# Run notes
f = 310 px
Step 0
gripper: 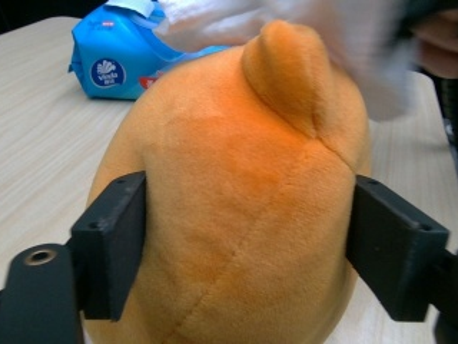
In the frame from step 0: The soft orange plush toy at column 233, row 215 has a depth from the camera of 7.4 centimetres.
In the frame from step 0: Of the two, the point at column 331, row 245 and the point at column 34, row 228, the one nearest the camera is the point at column 331, row 245.
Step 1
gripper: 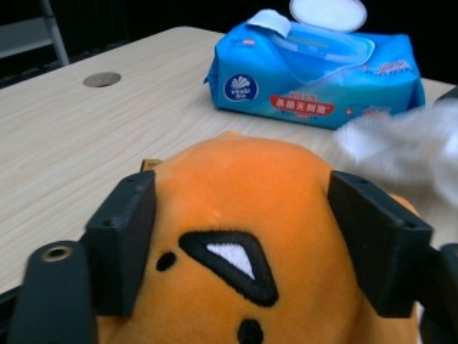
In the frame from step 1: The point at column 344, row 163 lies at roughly 27.5 centimetres from the camera.
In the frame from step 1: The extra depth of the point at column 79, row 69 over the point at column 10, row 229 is 21.9 centimetres.
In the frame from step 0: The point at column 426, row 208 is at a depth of 22.4 centimetres.
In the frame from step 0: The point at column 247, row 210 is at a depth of 7.4 centimetres.
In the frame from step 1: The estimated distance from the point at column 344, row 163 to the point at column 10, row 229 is 26.8 centimetres.
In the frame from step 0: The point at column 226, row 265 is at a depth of 7.2 centimetres.
